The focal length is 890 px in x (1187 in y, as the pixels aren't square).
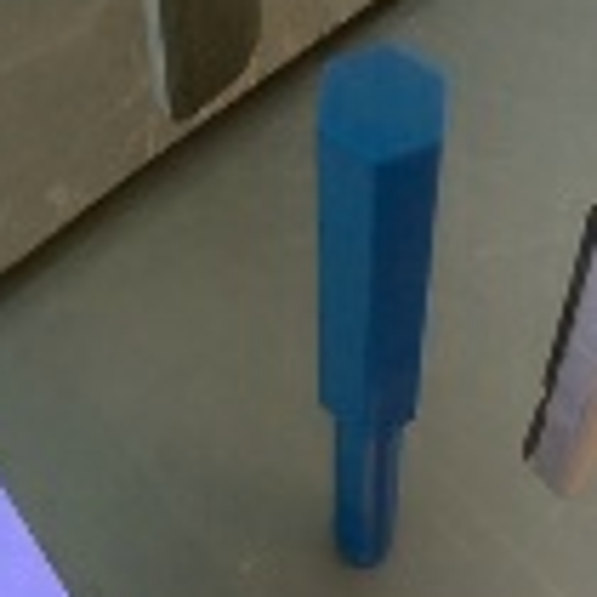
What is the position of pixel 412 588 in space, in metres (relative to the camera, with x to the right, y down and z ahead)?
(0.027, 0.052, 0.209)

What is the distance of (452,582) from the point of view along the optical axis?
0.687 ft

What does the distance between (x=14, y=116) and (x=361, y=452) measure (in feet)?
0.442

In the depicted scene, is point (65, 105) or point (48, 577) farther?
point (65, 105)

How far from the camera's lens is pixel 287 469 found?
228 millimetres

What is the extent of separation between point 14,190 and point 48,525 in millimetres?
76

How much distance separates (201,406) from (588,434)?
0.430 ft

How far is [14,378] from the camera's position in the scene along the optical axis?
246mm

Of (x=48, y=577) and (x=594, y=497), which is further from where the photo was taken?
(x=594, y=497)

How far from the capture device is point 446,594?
20.8cm

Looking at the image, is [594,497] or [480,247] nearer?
[594,497]

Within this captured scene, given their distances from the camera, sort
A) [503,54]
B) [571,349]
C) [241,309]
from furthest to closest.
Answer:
[503,54]
[241,309]
[571,349]

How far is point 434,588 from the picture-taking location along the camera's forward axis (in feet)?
0.686

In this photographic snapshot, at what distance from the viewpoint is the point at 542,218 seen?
0.272 metres

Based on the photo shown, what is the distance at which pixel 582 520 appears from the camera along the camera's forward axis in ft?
0.714

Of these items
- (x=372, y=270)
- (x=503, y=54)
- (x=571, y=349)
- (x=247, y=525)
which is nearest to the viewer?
(x=571, y=349)

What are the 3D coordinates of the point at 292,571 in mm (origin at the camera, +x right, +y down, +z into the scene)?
(-1, 50, 212)

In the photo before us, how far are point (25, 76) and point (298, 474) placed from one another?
4.59 inches

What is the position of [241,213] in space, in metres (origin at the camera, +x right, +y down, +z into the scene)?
(-0.017, -0.019, 0.277)

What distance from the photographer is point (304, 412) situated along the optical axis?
0.237 metres

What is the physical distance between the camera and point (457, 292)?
0.257 metres

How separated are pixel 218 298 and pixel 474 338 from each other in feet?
0.241

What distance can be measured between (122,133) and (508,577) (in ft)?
0.487
